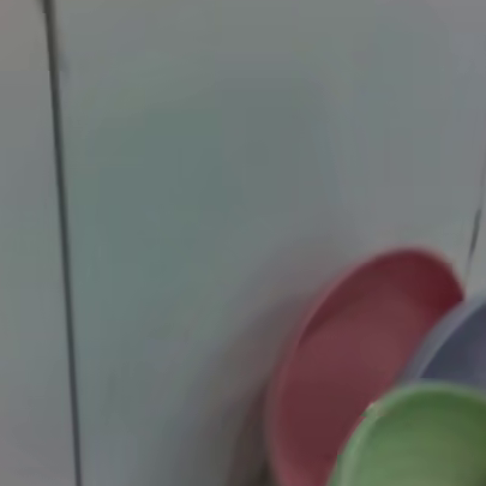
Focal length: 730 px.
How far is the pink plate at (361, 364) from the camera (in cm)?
49.9
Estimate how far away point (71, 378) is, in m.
0.425
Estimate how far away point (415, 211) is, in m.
0.594
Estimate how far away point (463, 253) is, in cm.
66.5
